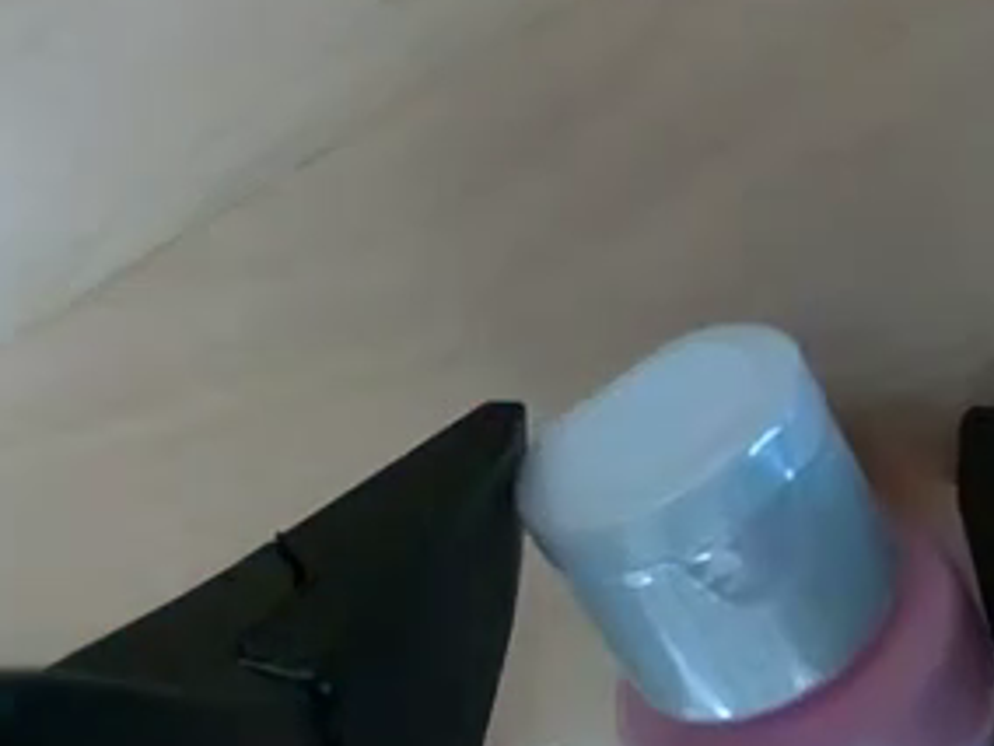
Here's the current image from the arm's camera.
Would the white cap make it through a 10 mm-wide passage? Answer yes or no. -> no
